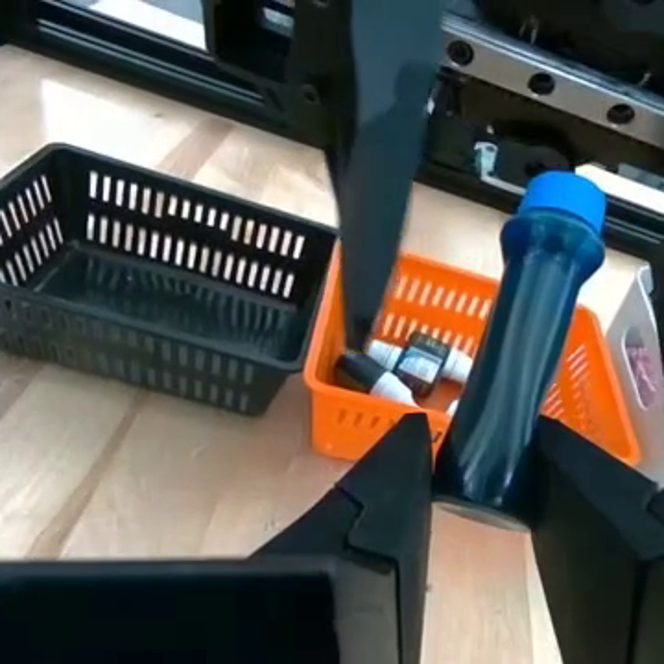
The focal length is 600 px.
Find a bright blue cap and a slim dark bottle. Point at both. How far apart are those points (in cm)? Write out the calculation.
Bright blue cap: pixel (563, 192), depth ≈ 10.7 cm
Slim dark bottle: pixel (550, 238), depth ≈ 10.3 cm
Offset across the image ≈ 1.0 cm
Depth offset = 10.7 − 10.3 = 0.4 cm
Total distance = √(offset across the image² + depth offset²) = √(1.0² + 0.4²) = 1.1 cm
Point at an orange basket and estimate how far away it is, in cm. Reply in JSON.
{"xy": [439, 297], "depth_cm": 33.3}
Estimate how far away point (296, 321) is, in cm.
32.5
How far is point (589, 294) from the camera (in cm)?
46.0
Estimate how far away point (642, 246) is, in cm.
52.9
